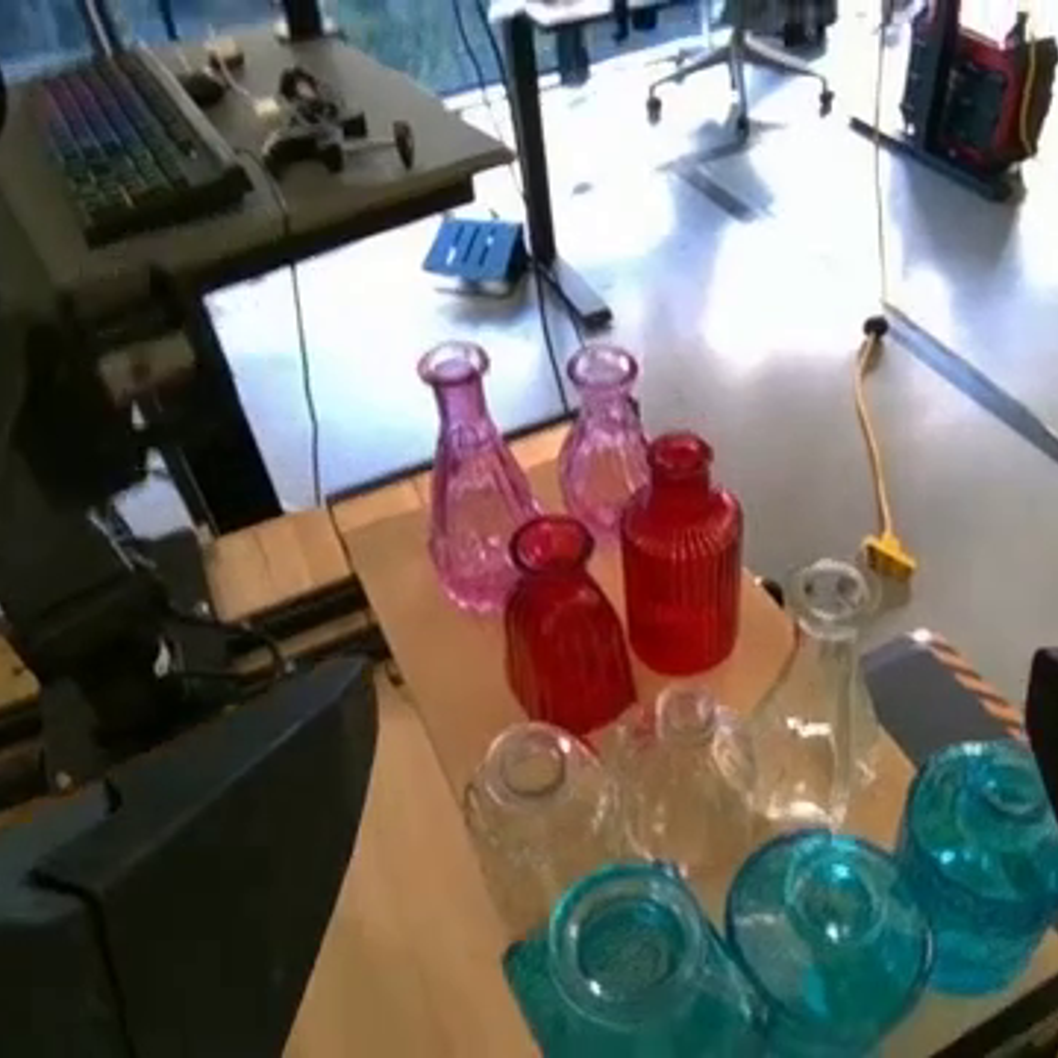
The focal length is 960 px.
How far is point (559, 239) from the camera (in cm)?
293.4
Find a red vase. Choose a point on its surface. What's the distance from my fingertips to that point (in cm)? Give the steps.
Where the fingertips would meet: at (707, 693), depth ~ 10.9 cm
Red vase: at (686, 512), depth ~ 43.2 cm
Forward = object depth - fingertip depth = 43.2 - 10.9 = 32.3 cm
Right of the fingertips ~ 2.2 cm
Down from the fingertips ~ -2.7 cm
Distance = sqrt(forward**2 + right**2 + down**2) = sqrt(32.3**2 + 2.2**2 + (-2.7)**2) = 32.5 cm
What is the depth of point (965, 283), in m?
2.621
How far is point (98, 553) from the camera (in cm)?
55.2
